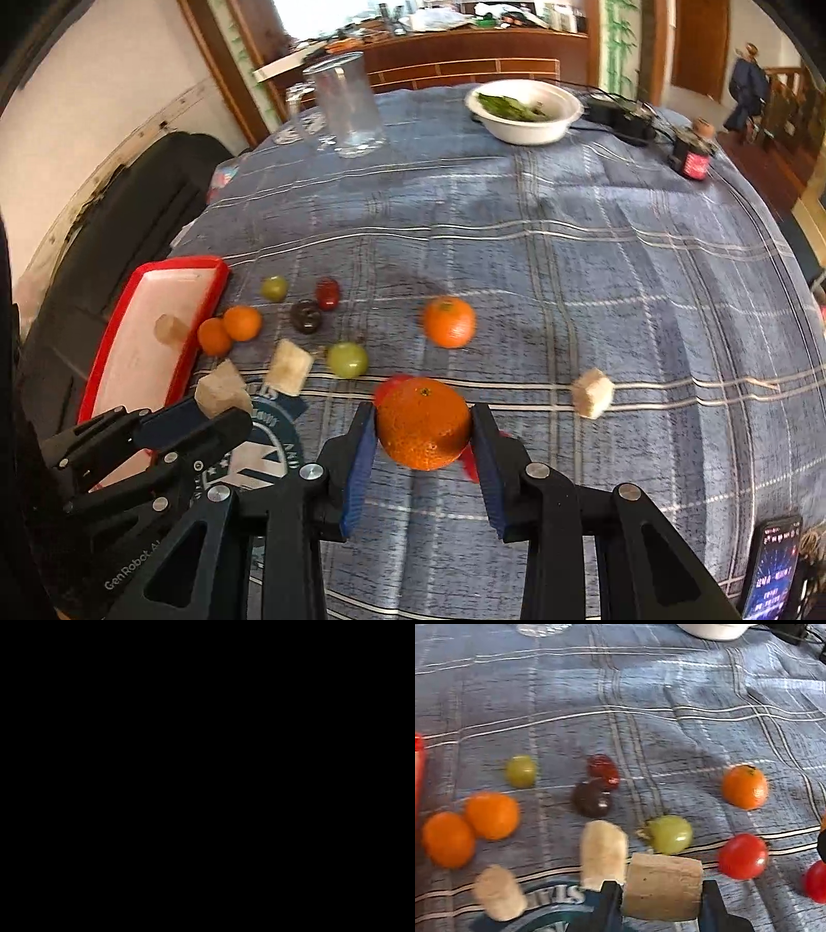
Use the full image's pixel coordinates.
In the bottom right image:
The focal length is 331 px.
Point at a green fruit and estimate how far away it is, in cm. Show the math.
Pixel: (670, 835)
Endpoints: (652, 818), (684, 850)
Size in pixels = √((684 - 652)² + (850 - 818)²) = 45 px
Actual size ≈ 2.9 cm
Distance = focal length · actual size / size in pixels = 331 · 2.9 / 45 = 21.3 cm
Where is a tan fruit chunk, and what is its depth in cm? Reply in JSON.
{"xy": [662, 894], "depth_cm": 10.9}
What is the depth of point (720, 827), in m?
0.242
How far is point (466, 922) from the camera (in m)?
0.167
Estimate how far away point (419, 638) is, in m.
0.333
